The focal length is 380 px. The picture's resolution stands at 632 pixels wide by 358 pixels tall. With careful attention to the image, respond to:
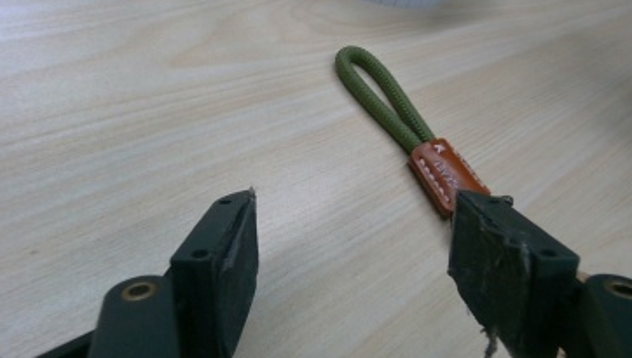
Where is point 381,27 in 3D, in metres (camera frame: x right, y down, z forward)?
(0.039, -0.090, 0.226)

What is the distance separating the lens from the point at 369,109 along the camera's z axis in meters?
0.183

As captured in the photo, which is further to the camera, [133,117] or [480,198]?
[133,117]

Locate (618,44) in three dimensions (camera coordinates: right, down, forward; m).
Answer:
(0.262, -0.116, 0.323)

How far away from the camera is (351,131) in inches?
6.83

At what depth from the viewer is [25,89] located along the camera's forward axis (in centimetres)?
13.7

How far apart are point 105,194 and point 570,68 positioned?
0.305 meters

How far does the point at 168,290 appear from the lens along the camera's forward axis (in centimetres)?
6.6

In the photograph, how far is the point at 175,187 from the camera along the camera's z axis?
0.439 ft

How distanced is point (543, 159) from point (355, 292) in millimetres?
143

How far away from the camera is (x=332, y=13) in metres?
0.219

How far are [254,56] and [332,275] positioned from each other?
4.28 inches

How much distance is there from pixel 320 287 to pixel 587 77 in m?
0.267

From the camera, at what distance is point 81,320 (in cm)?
10.5

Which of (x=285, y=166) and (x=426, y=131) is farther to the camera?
(x=426, y=131)

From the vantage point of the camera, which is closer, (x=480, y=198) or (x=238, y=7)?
(x=480, y=198)

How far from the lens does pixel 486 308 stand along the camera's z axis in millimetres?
80

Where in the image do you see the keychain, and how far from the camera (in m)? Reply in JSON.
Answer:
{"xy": [407, 130], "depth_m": 0.177}
